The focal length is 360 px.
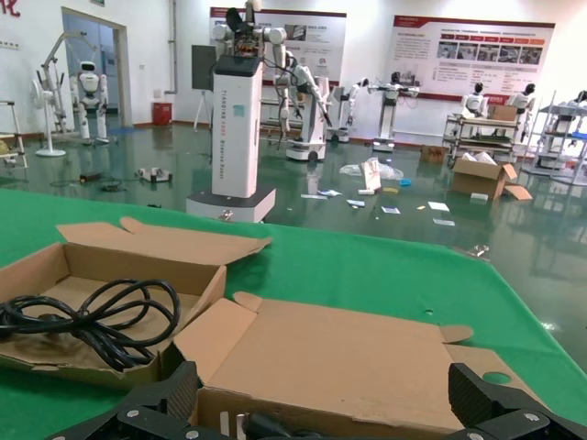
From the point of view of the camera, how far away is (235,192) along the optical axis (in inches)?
104.86

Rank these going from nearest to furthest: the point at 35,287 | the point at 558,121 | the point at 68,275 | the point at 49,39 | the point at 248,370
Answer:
the point at 248,370 < the point at 35,287 < the point at 68,275 < the point at 49,39 < the point at 558,121

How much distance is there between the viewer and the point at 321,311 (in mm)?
483

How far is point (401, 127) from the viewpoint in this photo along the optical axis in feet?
21.95

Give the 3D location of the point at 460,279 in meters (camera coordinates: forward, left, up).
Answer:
(0.622, -0.288, -0.099)

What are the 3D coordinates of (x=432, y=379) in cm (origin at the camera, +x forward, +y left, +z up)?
(35.3, -13.5, -15.5)

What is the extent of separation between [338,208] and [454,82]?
4.39 metres

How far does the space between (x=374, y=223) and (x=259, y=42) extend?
5.730 feet

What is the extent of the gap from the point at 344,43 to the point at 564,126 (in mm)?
3860

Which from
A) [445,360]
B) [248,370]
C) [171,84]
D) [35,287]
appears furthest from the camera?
[171,84]

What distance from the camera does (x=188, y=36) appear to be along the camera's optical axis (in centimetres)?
665.1

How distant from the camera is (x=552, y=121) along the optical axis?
5.57 m

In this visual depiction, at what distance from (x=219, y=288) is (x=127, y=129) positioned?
7.21m

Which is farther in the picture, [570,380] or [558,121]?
[558,121]

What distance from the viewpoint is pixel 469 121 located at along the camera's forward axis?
19.300 ft

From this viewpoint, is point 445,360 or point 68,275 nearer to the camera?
point 445,360

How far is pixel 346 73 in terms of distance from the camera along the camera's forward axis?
6.66 m

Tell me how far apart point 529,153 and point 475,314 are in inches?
265.95

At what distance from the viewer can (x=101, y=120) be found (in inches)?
219.47

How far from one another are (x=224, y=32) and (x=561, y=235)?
135.10 inches

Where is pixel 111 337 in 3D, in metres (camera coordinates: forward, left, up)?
(0.360, 0.186, -0.117)

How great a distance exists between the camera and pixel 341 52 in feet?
21.45

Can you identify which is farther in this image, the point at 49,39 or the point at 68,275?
the point at 49,39
